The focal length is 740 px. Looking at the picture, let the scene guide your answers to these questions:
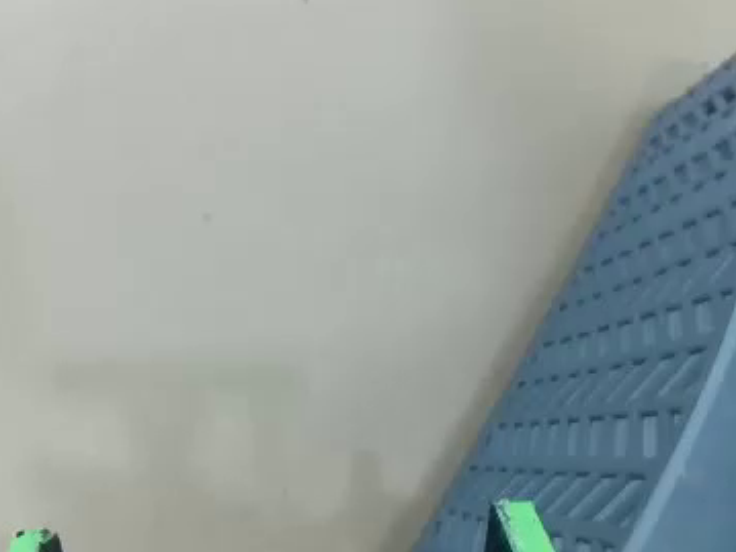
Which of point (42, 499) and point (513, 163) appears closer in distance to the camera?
point (42, 499)

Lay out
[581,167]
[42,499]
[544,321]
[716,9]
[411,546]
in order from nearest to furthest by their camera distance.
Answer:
[42,499], [411,546], [544,321], [581,167], [716,9]

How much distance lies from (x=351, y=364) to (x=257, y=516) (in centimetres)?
6.1

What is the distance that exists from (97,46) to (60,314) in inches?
3.97

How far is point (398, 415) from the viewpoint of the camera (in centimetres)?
25.7

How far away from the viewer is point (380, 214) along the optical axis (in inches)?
10.65

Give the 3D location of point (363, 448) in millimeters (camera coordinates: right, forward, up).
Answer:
(-1, 252, -59)

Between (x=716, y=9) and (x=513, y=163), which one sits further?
(x=716, y=9)

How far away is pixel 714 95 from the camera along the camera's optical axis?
25.1cm

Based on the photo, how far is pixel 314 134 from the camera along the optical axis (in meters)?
0.270

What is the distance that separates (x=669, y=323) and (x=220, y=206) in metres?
0.152

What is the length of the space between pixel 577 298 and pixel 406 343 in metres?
0.064

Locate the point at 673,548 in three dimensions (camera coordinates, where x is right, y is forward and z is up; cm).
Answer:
(12.7, 27.4, -10.8)

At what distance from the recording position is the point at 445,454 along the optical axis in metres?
0.259

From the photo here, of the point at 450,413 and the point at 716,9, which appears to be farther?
the point at 716,9

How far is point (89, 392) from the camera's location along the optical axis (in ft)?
0.758

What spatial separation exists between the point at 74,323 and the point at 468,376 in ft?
0.457

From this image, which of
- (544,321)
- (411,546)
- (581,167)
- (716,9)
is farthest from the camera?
(716,9)

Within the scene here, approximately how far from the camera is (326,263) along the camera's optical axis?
261 mm

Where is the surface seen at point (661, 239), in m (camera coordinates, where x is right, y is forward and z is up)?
(0.094, 0.227, 0.013)

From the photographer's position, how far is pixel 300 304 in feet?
0.840

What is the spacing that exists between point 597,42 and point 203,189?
18.8 centimetres

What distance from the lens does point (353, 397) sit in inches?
10.02
